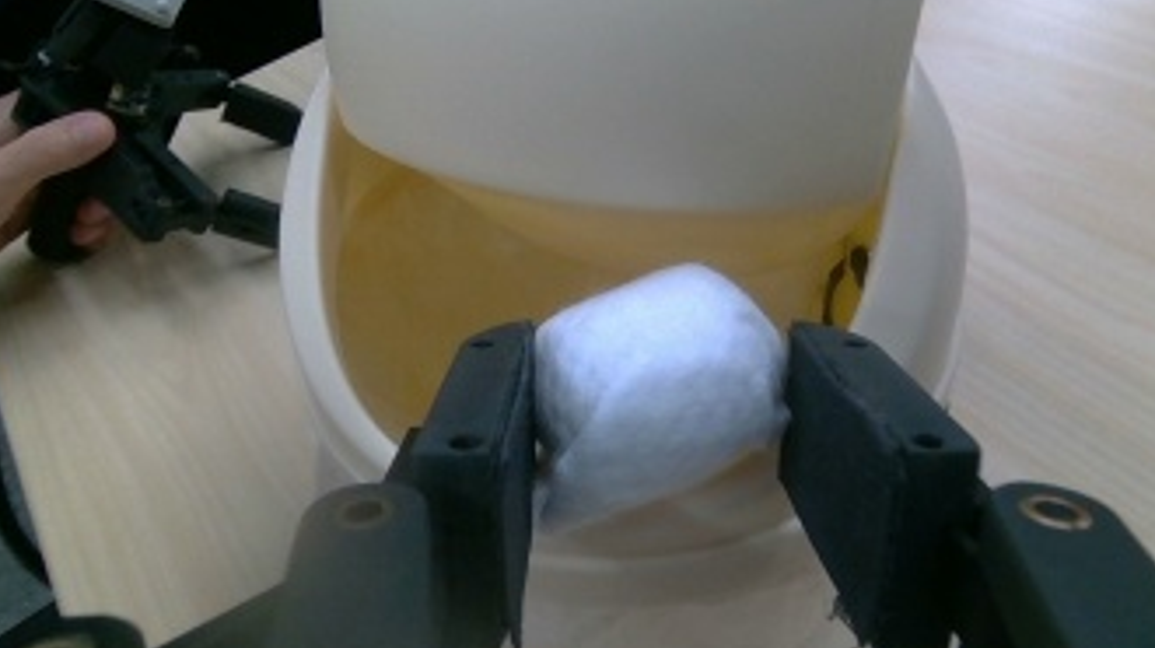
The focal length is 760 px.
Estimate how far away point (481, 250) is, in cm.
19.0
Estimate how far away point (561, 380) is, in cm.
9.7
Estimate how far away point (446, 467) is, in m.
0.07
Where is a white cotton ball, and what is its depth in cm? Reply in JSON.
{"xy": [659, 359], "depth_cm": 9.3}
